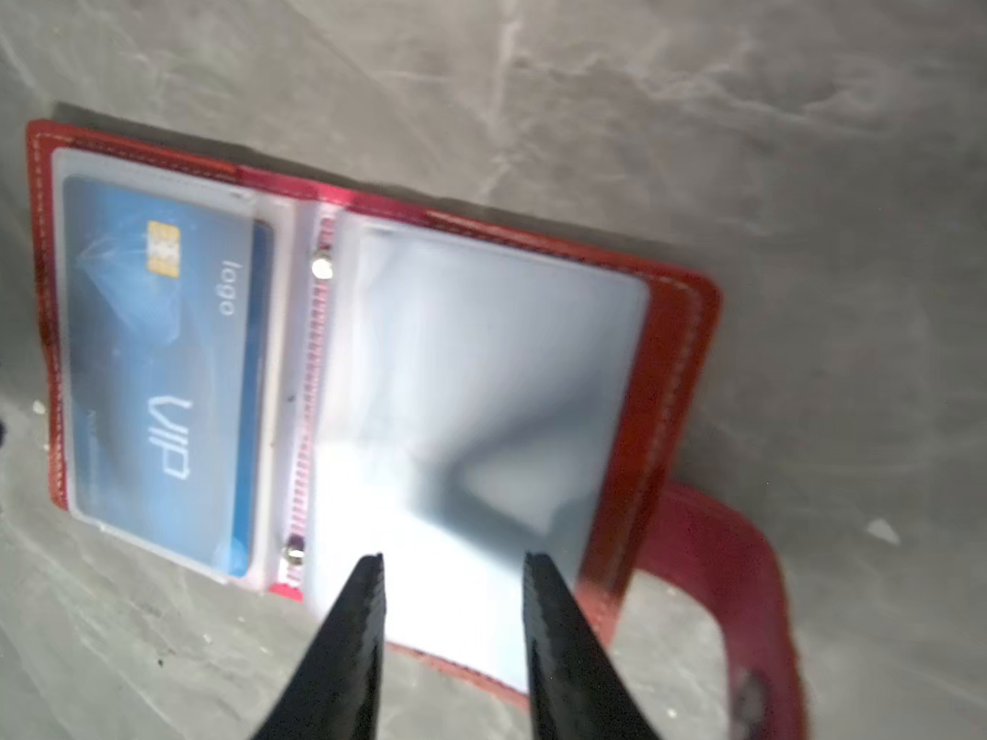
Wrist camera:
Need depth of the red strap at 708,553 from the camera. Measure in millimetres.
99 mm
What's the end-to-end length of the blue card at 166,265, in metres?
0.087 m
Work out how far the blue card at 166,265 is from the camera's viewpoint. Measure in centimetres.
11.2 cm
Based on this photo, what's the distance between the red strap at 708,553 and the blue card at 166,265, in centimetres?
13.1 cm
